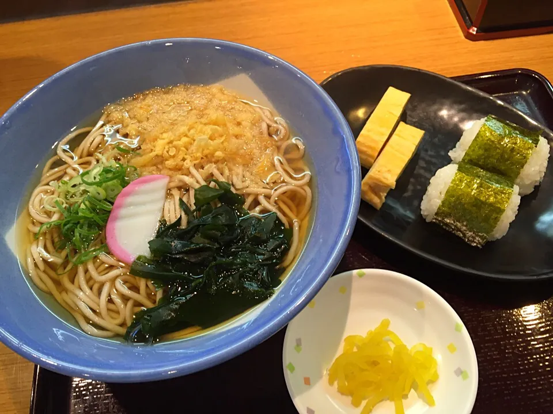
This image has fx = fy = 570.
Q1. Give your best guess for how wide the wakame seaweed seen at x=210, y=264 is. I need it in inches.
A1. around 2.4 in

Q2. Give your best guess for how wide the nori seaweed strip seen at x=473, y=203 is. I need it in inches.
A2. around 1.5 in

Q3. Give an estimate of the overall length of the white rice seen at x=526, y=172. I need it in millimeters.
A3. around 59 mm

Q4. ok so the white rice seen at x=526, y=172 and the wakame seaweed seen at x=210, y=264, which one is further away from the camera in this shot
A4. the white rice

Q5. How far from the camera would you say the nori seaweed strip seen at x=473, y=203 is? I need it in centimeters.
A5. around 35.4 cm

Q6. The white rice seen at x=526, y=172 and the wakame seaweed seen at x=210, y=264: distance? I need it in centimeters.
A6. around 21.7 cm

